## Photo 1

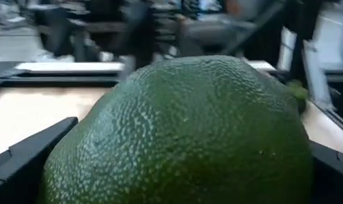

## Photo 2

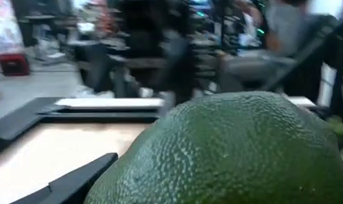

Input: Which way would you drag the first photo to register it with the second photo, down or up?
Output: Down
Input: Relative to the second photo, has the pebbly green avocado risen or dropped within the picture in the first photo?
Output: Risen
